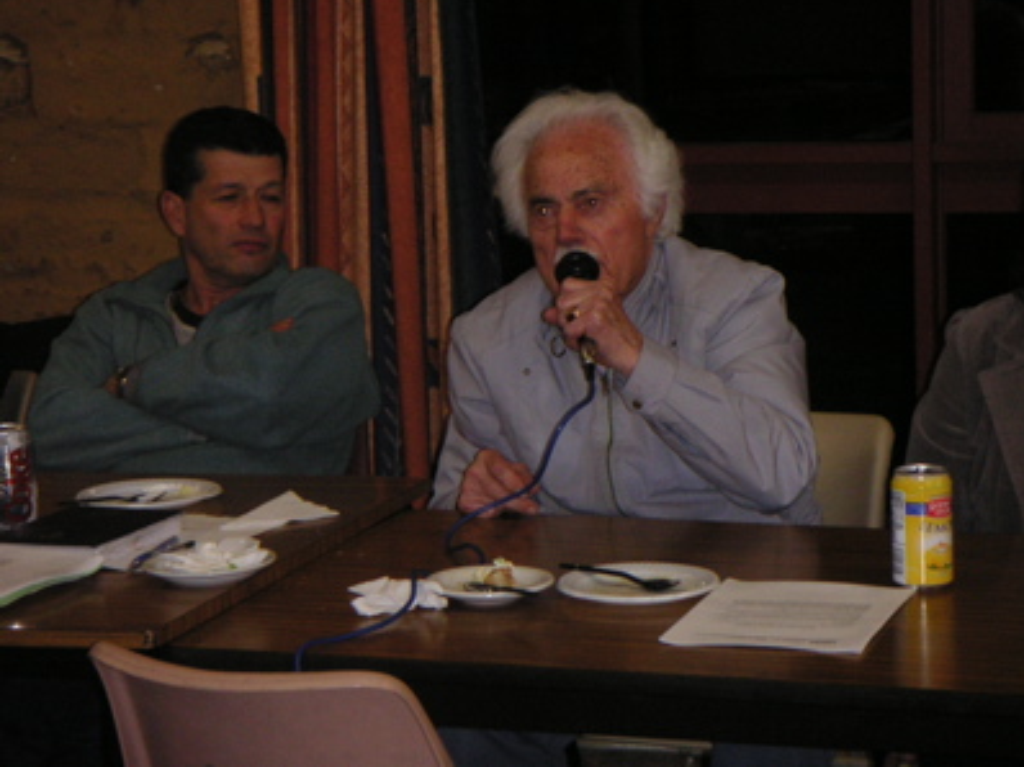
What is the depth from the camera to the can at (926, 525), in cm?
386.4
